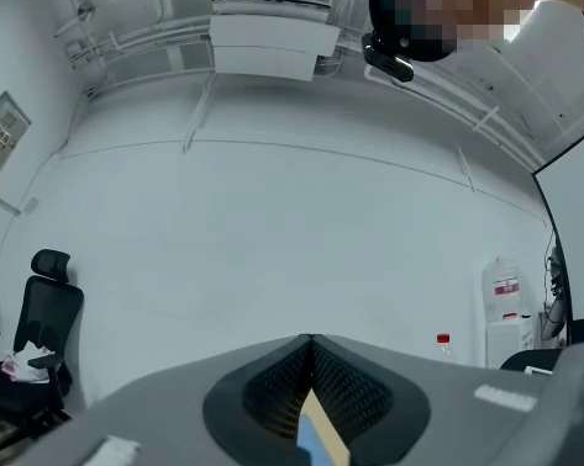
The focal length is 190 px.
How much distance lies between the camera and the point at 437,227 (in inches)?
44.03

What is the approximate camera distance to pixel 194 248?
91.8cm

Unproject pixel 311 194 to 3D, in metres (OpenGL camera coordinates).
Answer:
(0.117, 0.235, -1.105)

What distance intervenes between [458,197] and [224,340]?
202.6cm

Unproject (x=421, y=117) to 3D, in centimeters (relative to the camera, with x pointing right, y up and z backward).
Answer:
(145.3, 136.9, -168.6)

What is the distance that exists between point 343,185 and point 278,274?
2.282ft

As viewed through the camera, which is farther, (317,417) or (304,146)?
(304,146)

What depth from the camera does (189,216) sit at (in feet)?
3.22

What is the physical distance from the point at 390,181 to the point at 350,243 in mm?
617

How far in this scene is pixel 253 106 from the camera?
4.598 feet

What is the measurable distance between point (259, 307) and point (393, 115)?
2103mm

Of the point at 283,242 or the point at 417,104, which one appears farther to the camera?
the point at 417,104

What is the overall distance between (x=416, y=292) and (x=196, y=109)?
6.564ft

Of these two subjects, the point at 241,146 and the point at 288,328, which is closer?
the point at 288,328

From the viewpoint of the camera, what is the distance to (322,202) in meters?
1.09

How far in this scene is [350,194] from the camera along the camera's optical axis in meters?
1.13

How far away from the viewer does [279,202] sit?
1.06 m

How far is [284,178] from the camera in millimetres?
1131

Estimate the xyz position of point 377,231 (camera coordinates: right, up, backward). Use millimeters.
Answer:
(512, 16, -1052)

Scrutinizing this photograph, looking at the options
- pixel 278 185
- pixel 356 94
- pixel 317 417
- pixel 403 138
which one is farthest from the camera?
pixel 356 94

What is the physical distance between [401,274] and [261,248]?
816 mm

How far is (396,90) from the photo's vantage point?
162.8 centimetres

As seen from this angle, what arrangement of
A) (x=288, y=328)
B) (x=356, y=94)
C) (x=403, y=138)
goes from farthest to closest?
(x=356, y=94), (x=403, y=138), (x=288, y=328)
